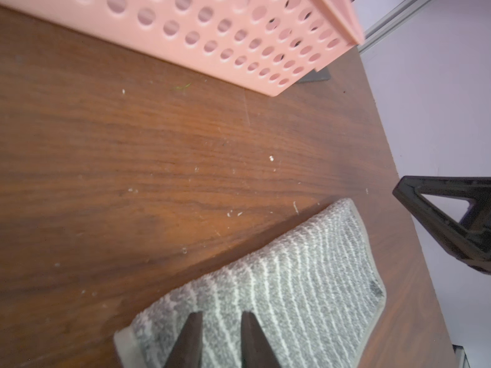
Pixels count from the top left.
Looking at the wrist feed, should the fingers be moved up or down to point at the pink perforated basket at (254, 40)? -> up
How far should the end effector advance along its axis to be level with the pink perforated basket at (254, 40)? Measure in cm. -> 11.0
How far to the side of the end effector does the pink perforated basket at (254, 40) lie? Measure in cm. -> 2.4 to the right
